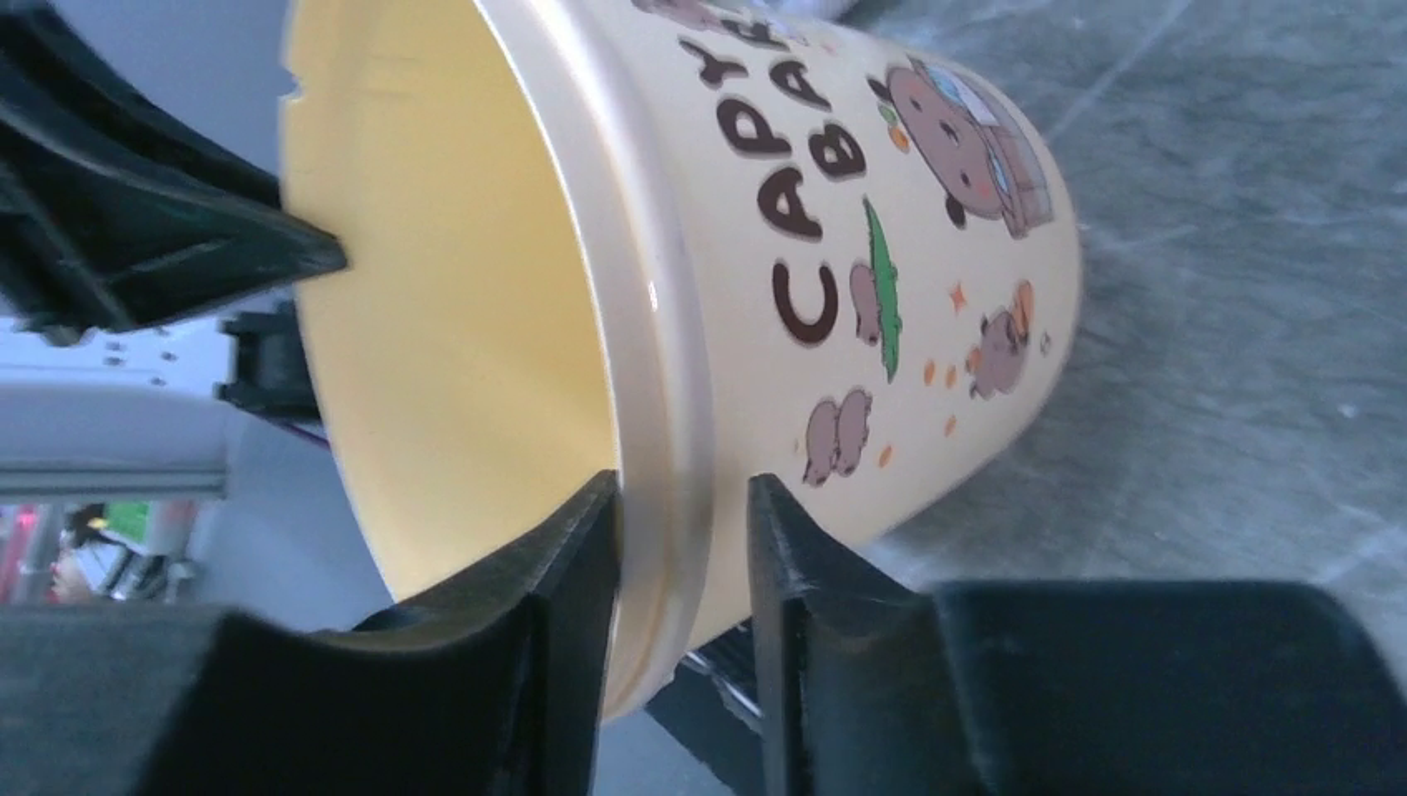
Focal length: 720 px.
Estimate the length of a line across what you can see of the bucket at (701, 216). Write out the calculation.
Physical size ≈ 29.3 cm
Edges: (309, 358), (1064, 358)
Size in the image = 1064 − 309 = 755 px
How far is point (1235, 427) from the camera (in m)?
0.315
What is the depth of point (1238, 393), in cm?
31.5
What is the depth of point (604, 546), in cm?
11.9
